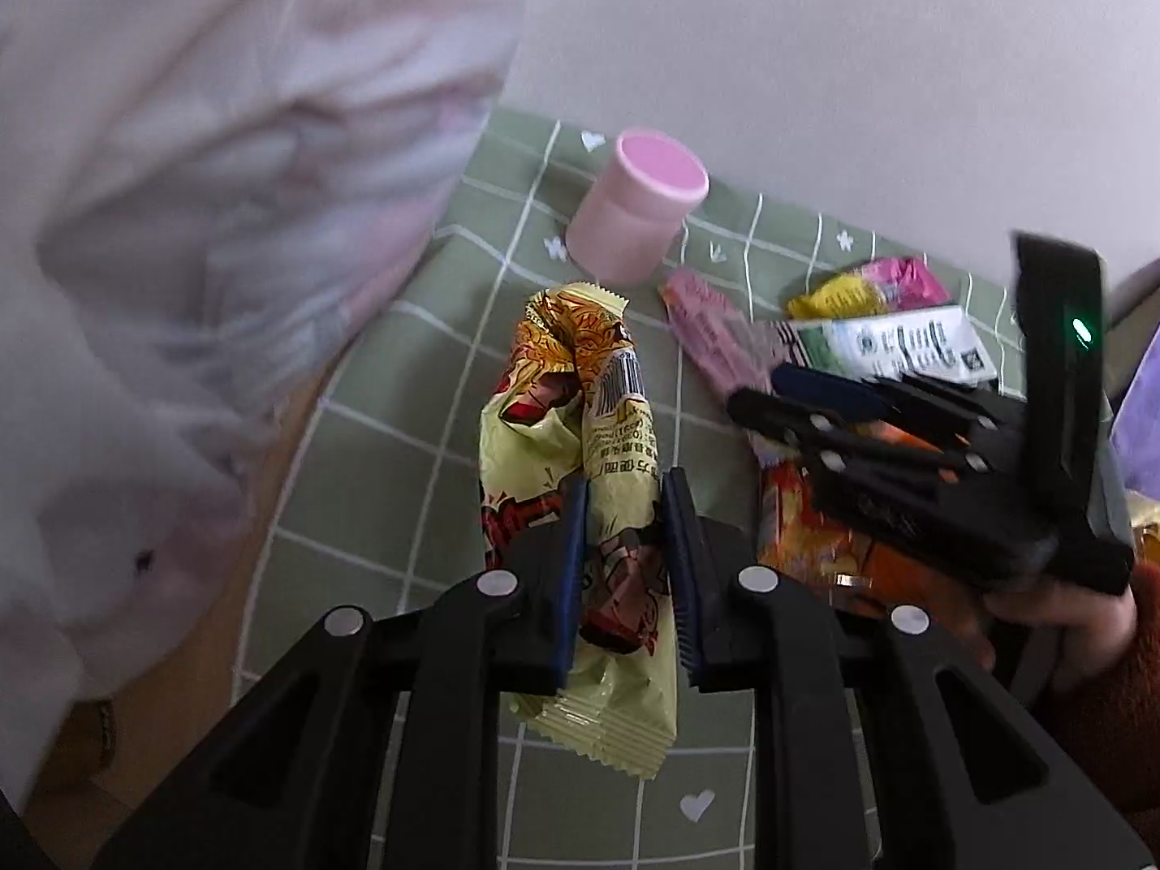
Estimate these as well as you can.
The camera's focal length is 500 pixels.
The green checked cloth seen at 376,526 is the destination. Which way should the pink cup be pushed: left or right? Left.
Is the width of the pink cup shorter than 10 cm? Yes.
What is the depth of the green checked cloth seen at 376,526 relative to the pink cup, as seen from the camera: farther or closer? Closer.
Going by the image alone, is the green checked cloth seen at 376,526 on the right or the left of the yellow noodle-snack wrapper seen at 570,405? Left.
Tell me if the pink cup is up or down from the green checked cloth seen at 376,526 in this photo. Up.
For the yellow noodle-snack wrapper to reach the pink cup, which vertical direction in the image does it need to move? Up.
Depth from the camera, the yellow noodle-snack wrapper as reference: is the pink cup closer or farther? Farther.
